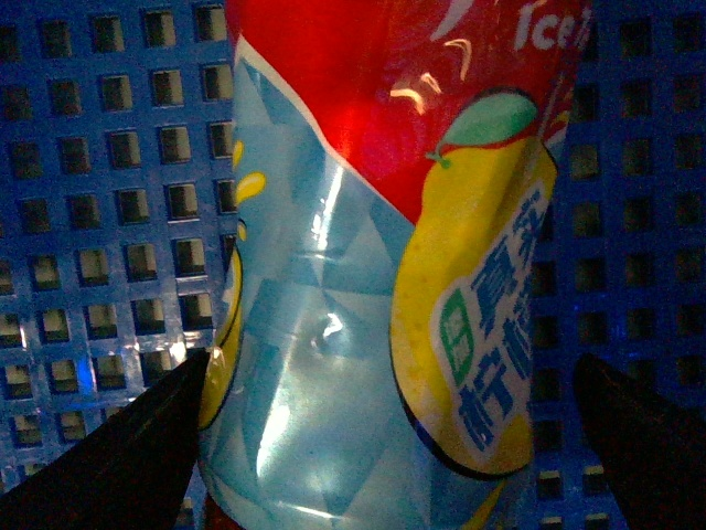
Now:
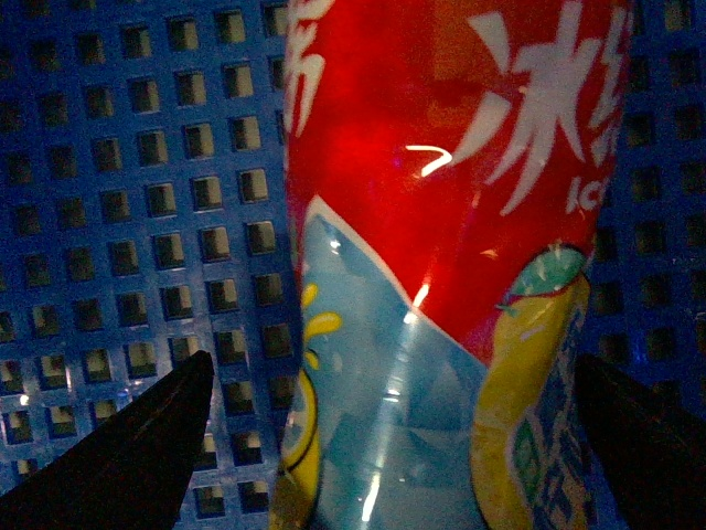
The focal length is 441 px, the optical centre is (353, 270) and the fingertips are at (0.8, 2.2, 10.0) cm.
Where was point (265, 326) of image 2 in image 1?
[225, 235]
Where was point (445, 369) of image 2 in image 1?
[366, 224]
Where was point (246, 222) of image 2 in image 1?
[208, 122]
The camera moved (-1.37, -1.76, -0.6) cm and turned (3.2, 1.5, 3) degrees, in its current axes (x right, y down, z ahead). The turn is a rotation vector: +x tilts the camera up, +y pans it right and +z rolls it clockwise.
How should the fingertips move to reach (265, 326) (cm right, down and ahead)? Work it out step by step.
Same point in image 1: (225, 235)
Lens distortion: small
Without the rotation = (225, 235) rotated by (-3.2, -1.5, -3) degrees = (212, 267)
Shift in y = 267 - 326 = -59 px
Pixels from centre = 267 - 270 = -3 px
Depth = (focal length × move down - pixels from centre × move ahead) / shift = (441 × (-1.76) - (-3) × (-0.6)) / (-59) = (-776.16 - 1.8) / (-59) = -777.96 / (-59) = 13.2 cm
Right of the camera = (x - centre x) × depth / focal length = (265 - 353) × 13.2 / 441 = -2.6 cm
Down from the camera = (y - centre y) × depth / focal length = (326 - 270) × 13.2 / 441 = 1.7 cm
From the fingertips = (right, down, depth) - fingertips = (-2.6, 1.7, 13.2) - (0.8, 2.2, 10.0) = (-3.4, -0.5, 3.2) cm
Would the fingertips close on that exact spot? no
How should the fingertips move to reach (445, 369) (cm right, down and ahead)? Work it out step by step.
Same point in image 1: (366, 224)
Lens distortion: small
Without the rotation = (366, 224) rotated by (-3.2, -1.5, -3) degrees = (353, 248)
Shift in y = 248 - 369 = -121 px
Pixels from centre = 248 - 270 = -22 px
Depth = (focal length × move down - pixels from centre × move ahead) / shift = (441 × (-1.76) - (-22) × (-0.6)) / (-121) = (-776.16 - 13.2) / (-121) = -789.36 / (-121) = 6.5 cm
Right of the camera = (x - centre x) × depth / focal length = (445 - 353) × 6.5 / 441 = 1.4 cm
Down from the camera = (y - centre y) × depth / focal length = (369 - 270) × 6.5 / 441 = 1.5 cm
From the fingertips = (right, down, depth) - fingertips = (1.4, 1.5, 6.5) - (0.8, 2.2, 10.0) = (0.6, -0.7, -3.5) cm
Would the fingertips close on that exact spot? no
